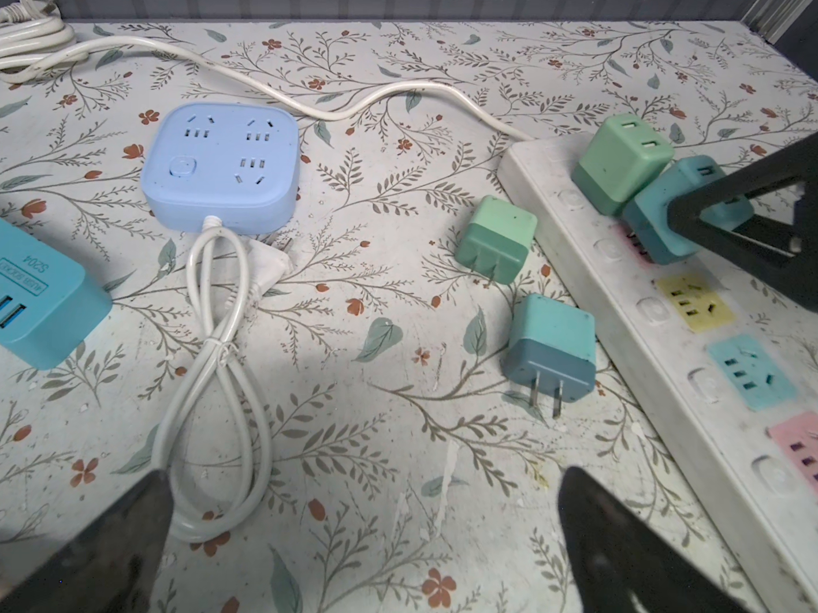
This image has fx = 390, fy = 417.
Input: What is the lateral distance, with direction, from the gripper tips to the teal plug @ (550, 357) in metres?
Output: right: 0.101 meters
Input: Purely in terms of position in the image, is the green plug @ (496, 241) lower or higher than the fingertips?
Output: higher
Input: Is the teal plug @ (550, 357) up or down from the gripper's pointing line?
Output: down
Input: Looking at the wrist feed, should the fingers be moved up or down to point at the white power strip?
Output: down
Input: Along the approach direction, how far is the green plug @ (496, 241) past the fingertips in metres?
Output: roughly 0.165 meters
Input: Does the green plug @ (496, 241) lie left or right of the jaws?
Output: right
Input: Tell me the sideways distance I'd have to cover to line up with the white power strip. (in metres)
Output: right: 0.184 meters
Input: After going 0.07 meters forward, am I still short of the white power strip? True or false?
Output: false
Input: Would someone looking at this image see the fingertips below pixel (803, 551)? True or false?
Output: false
